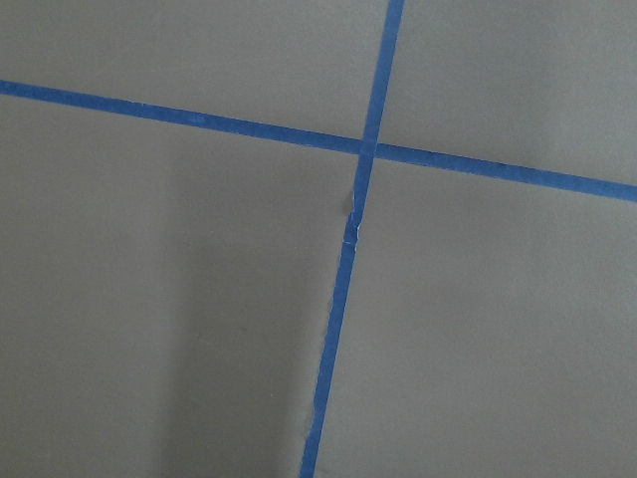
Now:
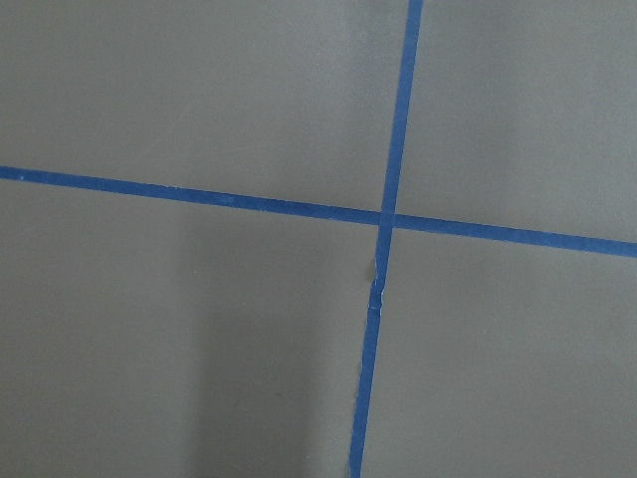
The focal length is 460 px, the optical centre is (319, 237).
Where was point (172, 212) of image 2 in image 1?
[138, 131]
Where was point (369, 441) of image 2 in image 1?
[336, 381]
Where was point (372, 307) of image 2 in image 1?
[347, 242]
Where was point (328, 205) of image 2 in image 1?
[306, 130]
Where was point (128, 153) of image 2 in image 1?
[92, 64]
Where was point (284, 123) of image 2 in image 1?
[261, 37]
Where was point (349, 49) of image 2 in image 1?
out of view
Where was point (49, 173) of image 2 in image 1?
[7, 83]
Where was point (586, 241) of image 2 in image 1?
[582, 181]
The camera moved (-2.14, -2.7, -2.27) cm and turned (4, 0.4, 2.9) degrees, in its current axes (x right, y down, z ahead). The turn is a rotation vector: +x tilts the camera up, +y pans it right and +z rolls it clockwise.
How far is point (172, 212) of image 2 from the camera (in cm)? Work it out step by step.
Same point in image 1: (138, 131)
Lens distortion: small
With the camera's turn undone = (138, 131) rotated by (-4, -0.4, -2.9) degrees = (132, 173)
Shift in x = 132 − 172 = -40 px
Pixels from centre = 132 − 319 = -187 px
Depth = (focal length × move right − pixels from centre × move ahead) ÷ shift = (460 × (-2.14) − (-187) × (-2.27)) ÷ (-40) = (-984.4 − 424.49) ÷ (-40) = -1408.89 ÷ (-40) = 35.2 cm
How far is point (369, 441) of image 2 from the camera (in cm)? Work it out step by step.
Same point in image 1: (336, 381)
Lens distortion: small
With the camera's turn undone = (336, 381) rotated by (-4, -0.4, -2.9) degrees = (341, 416)
Shift in x = 341 − 369 = -28 px
Pixels from centre = 341 − 319 = 22 px
Depth = (focal length × move right − pixels from centre × move ahead) ÷ shift = (460 × (-2.14) − 22 × (-2.27)) ÷ (-28) = (-984.4 − (-49.94)) ÷ (-28) = -934.46 ÷ (-28) = 33.4 cm
